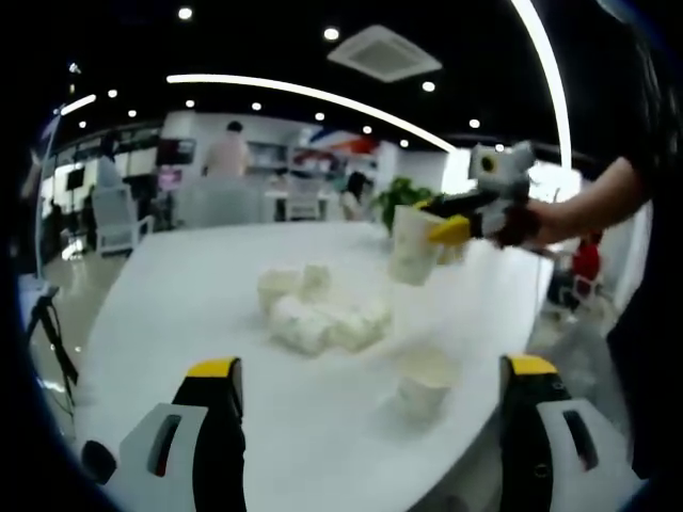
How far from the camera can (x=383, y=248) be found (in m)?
0.98

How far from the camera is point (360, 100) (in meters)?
3.71

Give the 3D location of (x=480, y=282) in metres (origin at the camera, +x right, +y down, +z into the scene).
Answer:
(0.414, 0.069, 0.732)

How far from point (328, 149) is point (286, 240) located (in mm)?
5208

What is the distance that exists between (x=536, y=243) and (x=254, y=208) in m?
1.17

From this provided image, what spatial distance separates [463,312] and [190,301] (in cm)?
63.1

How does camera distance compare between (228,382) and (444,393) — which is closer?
(228,382)

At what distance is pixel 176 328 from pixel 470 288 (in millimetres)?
773

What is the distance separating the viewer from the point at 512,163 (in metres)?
0.22

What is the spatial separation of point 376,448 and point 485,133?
5.42m

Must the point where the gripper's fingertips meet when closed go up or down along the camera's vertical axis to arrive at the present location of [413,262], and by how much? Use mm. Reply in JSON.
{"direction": "up", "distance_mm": 50}

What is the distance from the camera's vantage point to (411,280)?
269 mm

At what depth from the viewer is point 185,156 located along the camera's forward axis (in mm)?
1968

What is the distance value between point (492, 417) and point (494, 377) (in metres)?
0.09

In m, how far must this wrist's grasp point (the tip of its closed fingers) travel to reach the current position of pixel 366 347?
0.25

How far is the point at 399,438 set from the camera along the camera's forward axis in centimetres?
20.2

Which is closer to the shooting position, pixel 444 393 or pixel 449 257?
pixel 444 393

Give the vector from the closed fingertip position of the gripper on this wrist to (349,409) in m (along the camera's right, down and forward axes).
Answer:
(-0.016, 0.131, 0.115)

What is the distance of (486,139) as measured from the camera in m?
3.92

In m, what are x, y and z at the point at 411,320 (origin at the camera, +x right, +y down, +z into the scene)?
(0.099, 0.121, 0.459)

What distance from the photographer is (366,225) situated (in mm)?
1427

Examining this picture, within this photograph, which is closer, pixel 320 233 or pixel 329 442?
pixel 329 442

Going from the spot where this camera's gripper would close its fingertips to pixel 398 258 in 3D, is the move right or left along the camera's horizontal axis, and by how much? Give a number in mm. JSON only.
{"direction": "right", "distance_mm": 43}

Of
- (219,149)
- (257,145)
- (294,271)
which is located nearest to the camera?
(294,271)

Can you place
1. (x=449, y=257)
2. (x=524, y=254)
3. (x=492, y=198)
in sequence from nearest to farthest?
(x=492, y=198) → (x=449, y=257) → (x=524, y=254)

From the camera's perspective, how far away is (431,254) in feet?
0.82

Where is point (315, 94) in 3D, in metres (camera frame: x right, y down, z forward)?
(-0.817, -2.813, 2.975)
